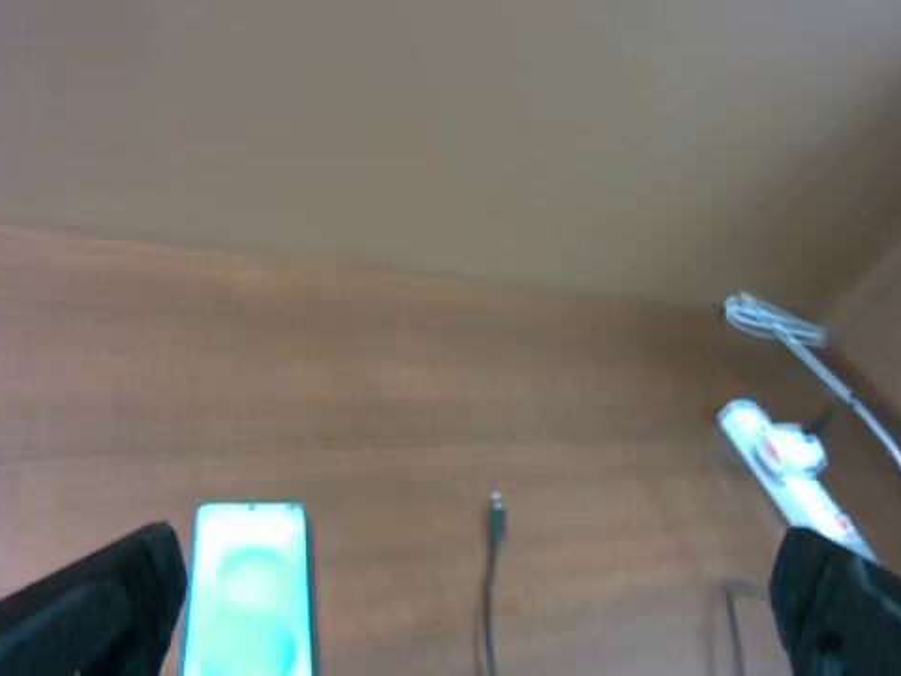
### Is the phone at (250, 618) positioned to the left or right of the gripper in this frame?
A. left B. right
A.

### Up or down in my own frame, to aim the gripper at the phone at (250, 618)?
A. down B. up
A.

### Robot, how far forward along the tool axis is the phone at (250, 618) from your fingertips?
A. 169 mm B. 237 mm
A.

